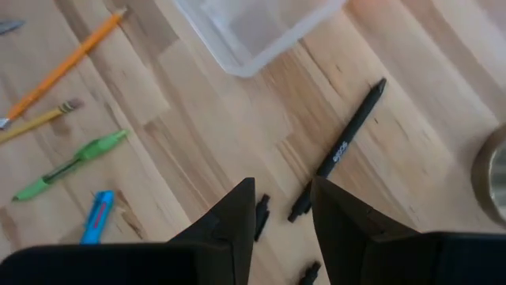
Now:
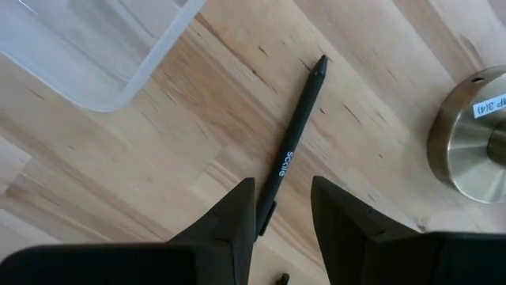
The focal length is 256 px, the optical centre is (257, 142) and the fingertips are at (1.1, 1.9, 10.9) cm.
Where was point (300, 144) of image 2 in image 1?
[354, 142]
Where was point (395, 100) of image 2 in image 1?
[442, 126]
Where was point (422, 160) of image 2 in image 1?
[466, 187]
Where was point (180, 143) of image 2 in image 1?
[265, 120]
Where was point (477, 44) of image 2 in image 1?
out of view
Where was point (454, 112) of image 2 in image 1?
[493, 147]
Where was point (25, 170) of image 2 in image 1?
[162, 114]
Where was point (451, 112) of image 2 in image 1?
[491, 146]
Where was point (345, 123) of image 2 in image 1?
[395, 134]
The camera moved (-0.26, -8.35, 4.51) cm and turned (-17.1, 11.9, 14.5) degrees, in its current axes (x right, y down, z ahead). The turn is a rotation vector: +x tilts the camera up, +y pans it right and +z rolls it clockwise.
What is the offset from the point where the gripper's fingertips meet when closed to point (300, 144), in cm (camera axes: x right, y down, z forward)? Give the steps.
Same point in image 1: (354, 142)
Lens distortion: small
Without the rotation = (354, 142) rotated by (17.1, -11.9, -14.5) degrees = (288, 48)
Disparity in y = 48 - 144 = -96 px
Pixels from centre = 48 - 142 = -94 px
Depth = (focal length × move down - pixels from centre × move ahead) / disparity = (256 × (-8.35) - (-94) × 4.51) / (-96) = (-2137.6 - (-423.94)) / (-96) = -1713.66 / (-96) = 17.9 cm
Right of the camera = (x - centre x) × depth / focal length = (300 - 257) × 17.9 / 256 = 3.0 cm
Down from the camera = (y - centre y) × depth / focal length = (144 - 142) × 17.9 / 256 = 0.1 cm
From the fingertips = (right, down, depth) - fingertips = (3.0, 0.1, 17.9) - (1.1, 1.9, 10.9) = (1.9, -1.8, 7.0) cm
Is that point where the fingertips would close? no
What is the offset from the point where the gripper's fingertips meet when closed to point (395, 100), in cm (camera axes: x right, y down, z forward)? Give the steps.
Same point in image 1: (442, 126)
Lens distortion: small
Without the rotation = (442, 126) rotated by (17.1, -11.9, -14.5) degrees = (364, 13)
Disparity in y = 13 - 100 = -87 px
Pixels from centre = 13 - 142 = -129 px
Depth = (focal length × move down - pixels from centre × move ahead) / disparity = (256 × (-8.35) - (-129) × 4.51) / (-87) = (-2137.6 - (-581.79)) / (-87) = -1555.81 / (-87) = 17.9 cm
Right of the camera = (x - centre x) × depth / focal length = (395 - 257) × 17.9 / 256 = 9.6 cm
Down from the camera = (y - centre y) × depth / focal length = (100 - 142) × 17.9 / 256 = -2.9 cm
From the fingertips = (right, down, depth) - fingertips = (9.6, -2.9, 17.9) - (1.1, 1.9, 10.9) = (8.5, -4.8, 7.0) cm
Is that point where the fingertips would close? no
